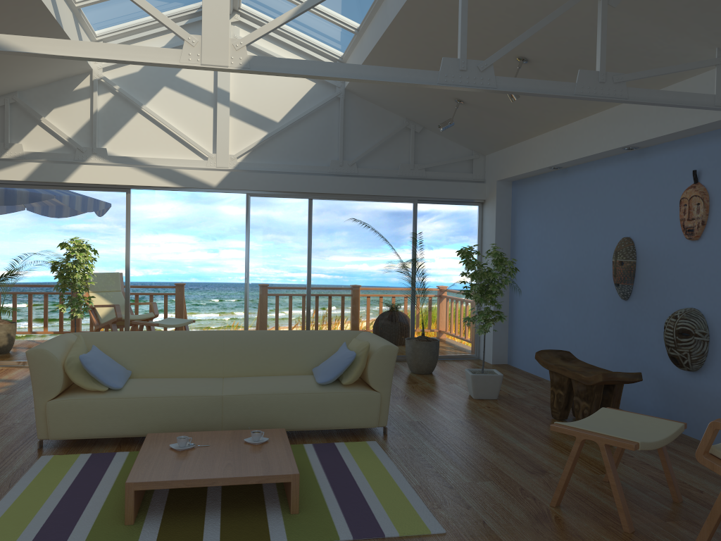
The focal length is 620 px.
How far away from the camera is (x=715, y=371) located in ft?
14.2

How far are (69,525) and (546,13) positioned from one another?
13.6 feet

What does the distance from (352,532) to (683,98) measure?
3.19m

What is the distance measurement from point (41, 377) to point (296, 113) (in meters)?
4.42

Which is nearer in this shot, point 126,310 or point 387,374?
point 387,374

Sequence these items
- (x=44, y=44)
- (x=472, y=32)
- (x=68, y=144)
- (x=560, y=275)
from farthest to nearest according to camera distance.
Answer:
(x=68, y=144) → (x=560, y=275) → (x=472, y=32) → (x=44, y=44)

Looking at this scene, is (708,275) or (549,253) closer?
(708,275)

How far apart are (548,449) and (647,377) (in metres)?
1.40

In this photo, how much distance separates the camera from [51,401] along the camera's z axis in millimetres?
3930

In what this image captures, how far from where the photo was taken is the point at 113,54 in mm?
3165

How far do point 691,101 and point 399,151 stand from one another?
408 cm

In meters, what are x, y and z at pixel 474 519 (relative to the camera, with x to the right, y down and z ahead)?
(0.55, 1.21, 3.04)

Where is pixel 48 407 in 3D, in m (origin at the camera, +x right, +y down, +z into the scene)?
(-1.96, 0.86, 3.92)

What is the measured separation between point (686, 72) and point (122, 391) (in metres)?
4.37

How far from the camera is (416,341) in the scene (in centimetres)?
670

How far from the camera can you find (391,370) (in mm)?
4419

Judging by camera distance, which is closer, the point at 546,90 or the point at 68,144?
the point at 546,90

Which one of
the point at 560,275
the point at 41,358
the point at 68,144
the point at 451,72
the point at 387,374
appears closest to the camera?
the point at 451,72

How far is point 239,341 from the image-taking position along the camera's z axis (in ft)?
15.9

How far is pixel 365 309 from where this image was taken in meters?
7.55

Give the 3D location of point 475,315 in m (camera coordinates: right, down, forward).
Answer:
(1.07, 0.42, 5.79)

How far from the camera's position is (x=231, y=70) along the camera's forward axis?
3.27 m

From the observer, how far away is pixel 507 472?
3718 millimetres
